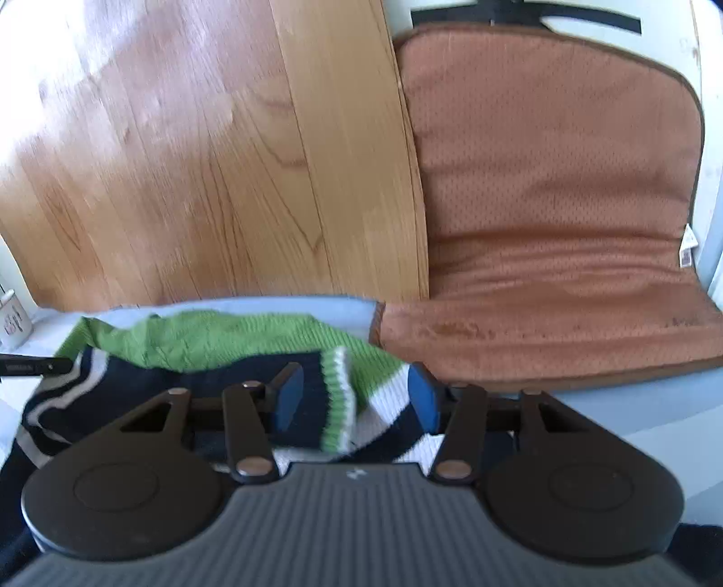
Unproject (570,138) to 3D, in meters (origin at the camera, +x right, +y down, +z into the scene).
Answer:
(0.215, -0.155, 0.258)

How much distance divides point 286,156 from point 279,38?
0.420 ft

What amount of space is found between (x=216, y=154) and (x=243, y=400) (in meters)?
0.333

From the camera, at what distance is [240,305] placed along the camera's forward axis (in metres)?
0.395

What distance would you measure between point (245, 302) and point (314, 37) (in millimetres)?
306

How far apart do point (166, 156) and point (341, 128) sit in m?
0.215

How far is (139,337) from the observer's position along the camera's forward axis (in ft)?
0.980

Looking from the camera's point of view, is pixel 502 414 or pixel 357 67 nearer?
pixel 502 414

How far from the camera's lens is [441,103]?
0.877ft

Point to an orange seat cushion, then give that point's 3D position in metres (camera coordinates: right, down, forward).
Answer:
(542, 203), at (0.193, -0.092, 0.295)

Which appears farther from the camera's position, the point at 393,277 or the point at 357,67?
the point at 393,277

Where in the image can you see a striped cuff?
(337, 402)

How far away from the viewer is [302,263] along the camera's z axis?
387mm

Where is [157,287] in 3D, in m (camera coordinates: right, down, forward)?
(-0.291, -0.012, 0.448)

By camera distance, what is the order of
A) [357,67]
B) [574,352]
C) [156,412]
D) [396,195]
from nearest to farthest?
[156,412] → [574,352] → [357,67] → [396,195]

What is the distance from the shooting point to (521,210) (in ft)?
0.993

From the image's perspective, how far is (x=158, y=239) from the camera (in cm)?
40.5

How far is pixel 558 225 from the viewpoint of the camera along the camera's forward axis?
0.302m

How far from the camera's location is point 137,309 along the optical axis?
447 millimetres
